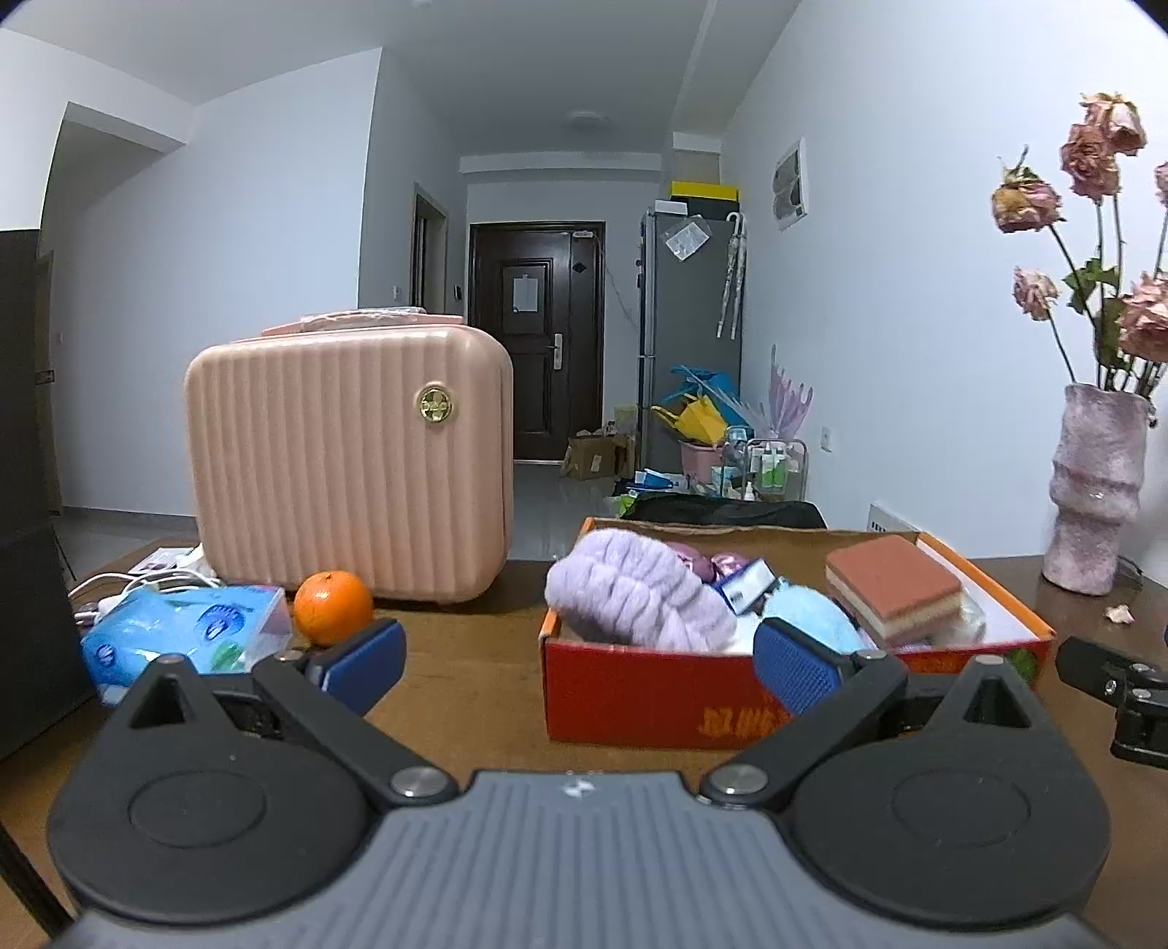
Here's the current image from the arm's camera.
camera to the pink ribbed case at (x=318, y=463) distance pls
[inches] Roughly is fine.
17in

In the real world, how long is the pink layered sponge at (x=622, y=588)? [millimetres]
100mm

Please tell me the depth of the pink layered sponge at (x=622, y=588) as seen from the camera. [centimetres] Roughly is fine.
28cm

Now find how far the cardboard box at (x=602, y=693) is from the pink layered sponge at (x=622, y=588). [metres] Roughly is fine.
0.06m

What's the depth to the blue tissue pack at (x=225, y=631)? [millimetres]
284mm

